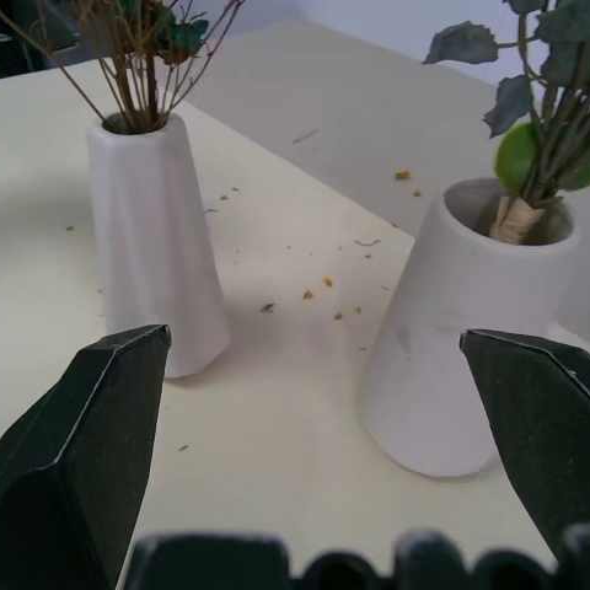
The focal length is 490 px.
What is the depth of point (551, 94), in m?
0.167
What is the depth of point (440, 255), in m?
0.195
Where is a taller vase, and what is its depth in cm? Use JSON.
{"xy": [157, 273], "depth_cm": 24.8}
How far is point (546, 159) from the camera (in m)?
0.181
